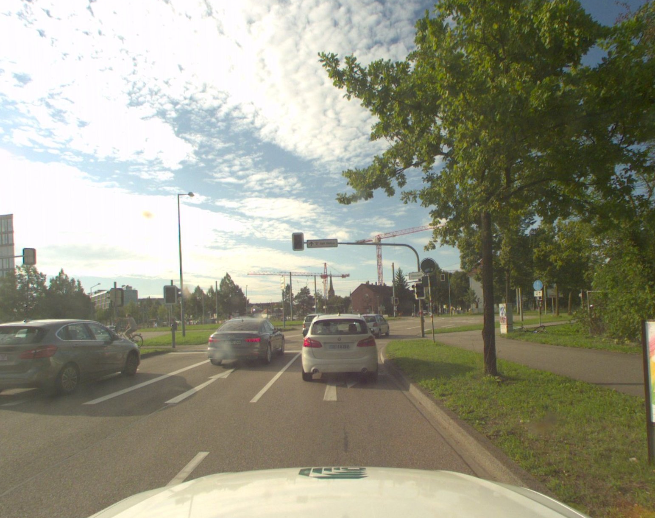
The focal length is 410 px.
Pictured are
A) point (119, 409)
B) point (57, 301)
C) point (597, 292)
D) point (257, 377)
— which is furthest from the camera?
point (57, 301)

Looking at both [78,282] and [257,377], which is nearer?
[257,377]

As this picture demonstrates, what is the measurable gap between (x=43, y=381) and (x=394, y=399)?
259 inches

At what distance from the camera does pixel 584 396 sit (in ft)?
19.0

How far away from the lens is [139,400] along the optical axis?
7.34 meters

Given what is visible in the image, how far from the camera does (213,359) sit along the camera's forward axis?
11823 millimetres

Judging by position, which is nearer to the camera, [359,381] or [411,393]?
[411,393]

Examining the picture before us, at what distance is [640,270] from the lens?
1055 centimetres

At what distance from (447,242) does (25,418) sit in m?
9.31

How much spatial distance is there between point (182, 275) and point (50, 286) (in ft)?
212

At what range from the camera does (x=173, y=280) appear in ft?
70.6

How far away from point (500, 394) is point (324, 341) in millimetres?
3837

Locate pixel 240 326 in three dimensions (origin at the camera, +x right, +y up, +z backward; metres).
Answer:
(-2.57, -1.99, -11.98)

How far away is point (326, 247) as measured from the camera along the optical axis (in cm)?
2399

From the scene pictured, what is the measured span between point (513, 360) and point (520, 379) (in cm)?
279

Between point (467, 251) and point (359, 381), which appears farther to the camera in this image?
point (467, 251)

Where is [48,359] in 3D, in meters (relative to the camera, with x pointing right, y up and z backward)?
(-5.34, -1.91, -7.69)

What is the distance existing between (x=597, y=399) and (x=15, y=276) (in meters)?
84.4

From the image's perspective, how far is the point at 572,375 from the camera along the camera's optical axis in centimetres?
780

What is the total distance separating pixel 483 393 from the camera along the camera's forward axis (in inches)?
249

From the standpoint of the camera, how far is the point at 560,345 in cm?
1342

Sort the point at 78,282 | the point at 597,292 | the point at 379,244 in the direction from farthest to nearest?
the point at 78,282 > the point at 379,244 > the point at 597,292

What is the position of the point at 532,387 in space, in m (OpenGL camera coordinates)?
(3.44, -2.12, -6.69)
